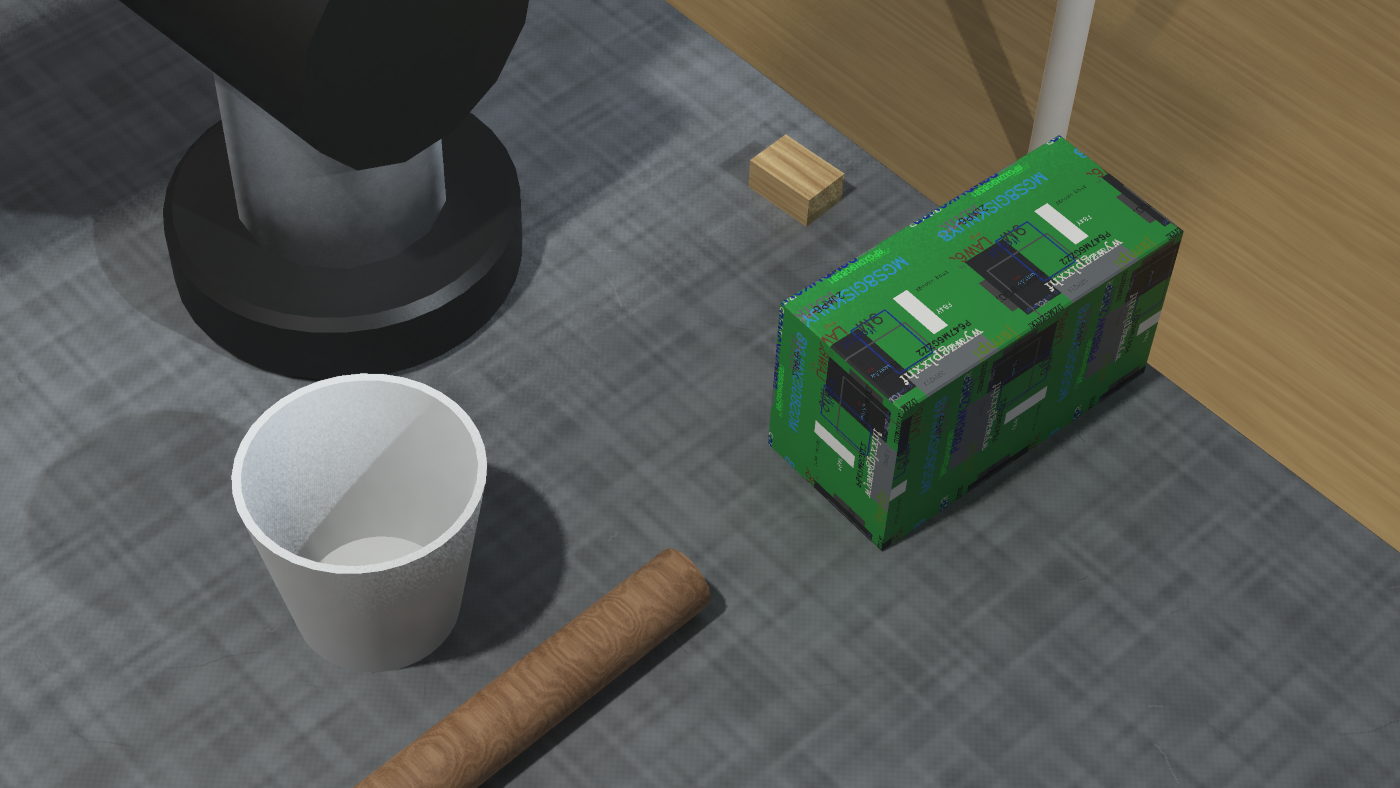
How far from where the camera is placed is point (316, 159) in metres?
0.812

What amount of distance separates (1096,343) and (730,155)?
19.8 cm

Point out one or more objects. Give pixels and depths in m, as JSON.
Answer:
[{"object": "box", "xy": [968, 338], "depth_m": 0.781}]

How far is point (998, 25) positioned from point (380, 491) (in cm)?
131.8

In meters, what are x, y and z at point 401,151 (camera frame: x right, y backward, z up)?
(-0.105, -0.796, 0.086)

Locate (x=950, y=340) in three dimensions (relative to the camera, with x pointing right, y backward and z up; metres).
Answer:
(0.087, -0.780, 0.019)

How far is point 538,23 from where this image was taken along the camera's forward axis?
3.286 ft

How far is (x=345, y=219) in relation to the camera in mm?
836

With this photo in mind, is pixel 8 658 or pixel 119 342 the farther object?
pixel 119 342

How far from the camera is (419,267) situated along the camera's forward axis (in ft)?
2.812

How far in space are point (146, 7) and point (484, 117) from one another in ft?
0.661

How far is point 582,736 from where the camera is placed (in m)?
0.768

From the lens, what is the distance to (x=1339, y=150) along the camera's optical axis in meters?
1.918

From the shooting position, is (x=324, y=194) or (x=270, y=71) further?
(x=324, y=194)

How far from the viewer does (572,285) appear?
0.901m

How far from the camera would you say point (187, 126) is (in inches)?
37.50

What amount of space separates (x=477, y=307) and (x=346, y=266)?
5.3 cm
